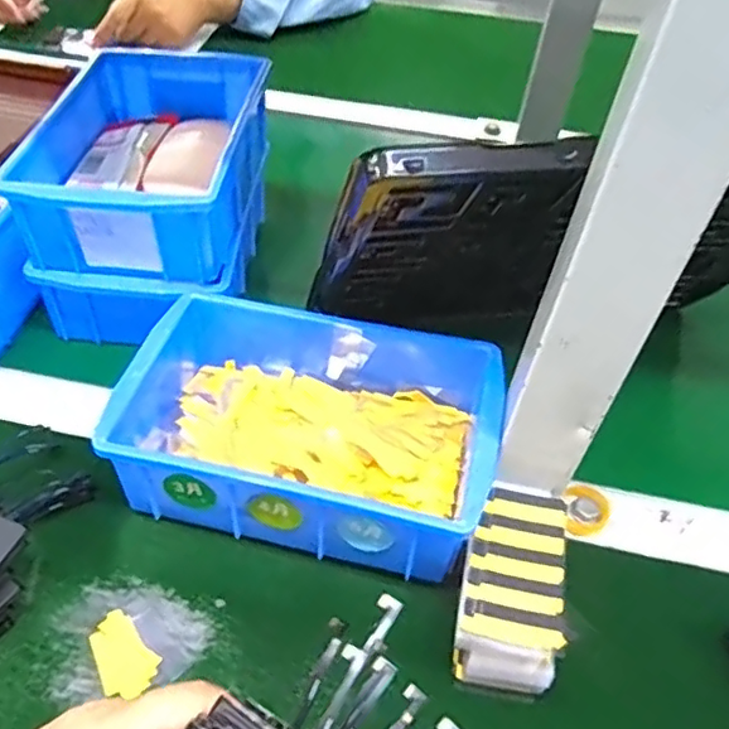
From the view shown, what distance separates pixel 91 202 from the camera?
1.316 ft

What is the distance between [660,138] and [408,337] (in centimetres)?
19.6

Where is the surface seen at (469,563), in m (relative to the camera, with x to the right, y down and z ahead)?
(0.051, 0.097, 0.344)

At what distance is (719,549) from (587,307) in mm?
199

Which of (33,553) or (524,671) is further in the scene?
(33,553)

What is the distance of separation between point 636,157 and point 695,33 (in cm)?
3.9

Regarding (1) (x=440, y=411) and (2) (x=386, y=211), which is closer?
(2) (x=386, y=211)

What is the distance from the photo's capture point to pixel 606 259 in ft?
0.918

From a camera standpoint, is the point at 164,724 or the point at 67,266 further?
the point at 67,266

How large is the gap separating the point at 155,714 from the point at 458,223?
254 millimetres

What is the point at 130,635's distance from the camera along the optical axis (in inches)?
13.28

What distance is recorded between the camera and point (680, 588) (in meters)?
0.385

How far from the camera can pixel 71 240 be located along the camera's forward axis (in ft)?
1.396

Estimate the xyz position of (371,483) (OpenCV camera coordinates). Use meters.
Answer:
(0.004, 0.066, 0.389)

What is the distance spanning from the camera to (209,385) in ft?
1.453

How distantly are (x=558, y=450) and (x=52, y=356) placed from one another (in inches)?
13.60

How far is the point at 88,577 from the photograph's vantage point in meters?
0.360

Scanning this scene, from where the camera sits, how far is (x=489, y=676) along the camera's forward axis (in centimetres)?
32.5

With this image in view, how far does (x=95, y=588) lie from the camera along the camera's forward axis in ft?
1.168

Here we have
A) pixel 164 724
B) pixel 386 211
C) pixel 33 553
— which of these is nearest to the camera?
pixel 164 724

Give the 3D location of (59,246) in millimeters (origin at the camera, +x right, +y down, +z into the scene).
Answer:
(-186, -72, 431)

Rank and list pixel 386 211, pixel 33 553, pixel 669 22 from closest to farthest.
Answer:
pixel 669 22 → pixel 386 211 → pixel 33 553

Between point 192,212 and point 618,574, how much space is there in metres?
0.310
